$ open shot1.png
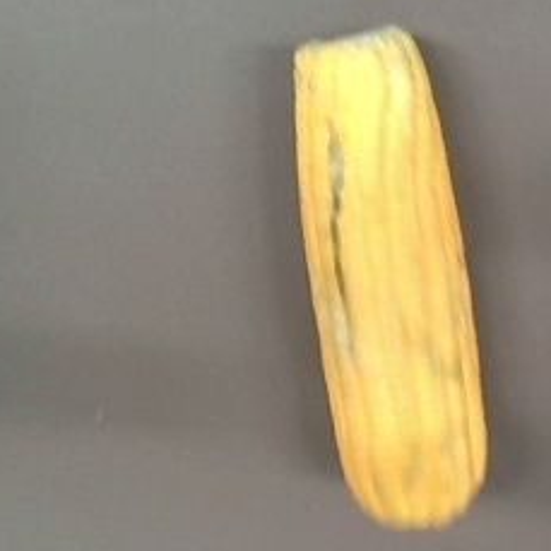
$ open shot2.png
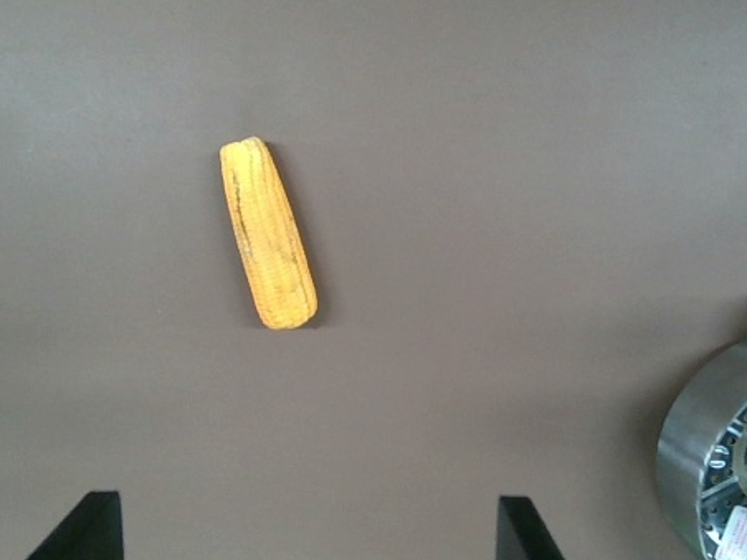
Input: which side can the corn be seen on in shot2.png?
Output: Left
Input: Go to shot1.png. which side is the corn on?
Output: Right
